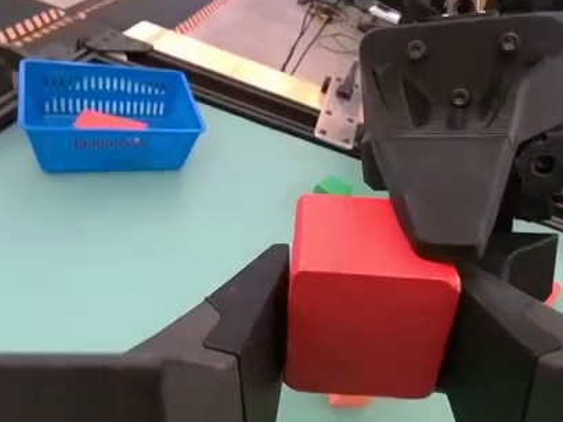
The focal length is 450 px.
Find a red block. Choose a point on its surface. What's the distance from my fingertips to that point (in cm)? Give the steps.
Where the fingertips would meet: pixel (353, 271), depth ≈ 11.0 cm
Red block: pixel (367, 291), depth ≈ 8.1 cm
Ahead = object depth - fingertip depth = 8.1 - 11.0 = -2.9 cm
Right of the fingertips ≈ 0.0 cm
Down from the fingertips ≈ -0.1 cm
Straight-line distance = √(ahead² + right² + down²) = √((-2.9)² + 0.0² + (-0.1)²) = 2.9 cm
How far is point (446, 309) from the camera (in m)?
0.082
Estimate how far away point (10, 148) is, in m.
0.403
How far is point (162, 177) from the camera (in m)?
0.436
